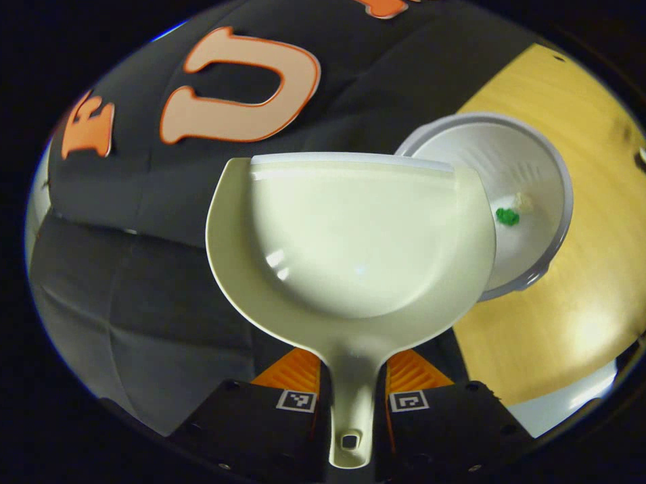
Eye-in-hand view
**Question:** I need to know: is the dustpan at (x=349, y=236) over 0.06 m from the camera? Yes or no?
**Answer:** Yes.

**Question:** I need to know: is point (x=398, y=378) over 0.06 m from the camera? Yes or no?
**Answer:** Yes.

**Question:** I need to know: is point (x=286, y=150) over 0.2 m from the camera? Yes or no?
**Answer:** Yes.

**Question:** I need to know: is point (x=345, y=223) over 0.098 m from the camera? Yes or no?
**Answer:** Yes.

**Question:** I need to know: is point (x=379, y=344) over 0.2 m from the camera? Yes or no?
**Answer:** No.

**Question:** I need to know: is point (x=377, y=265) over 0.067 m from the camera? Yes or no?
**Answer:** Yes.

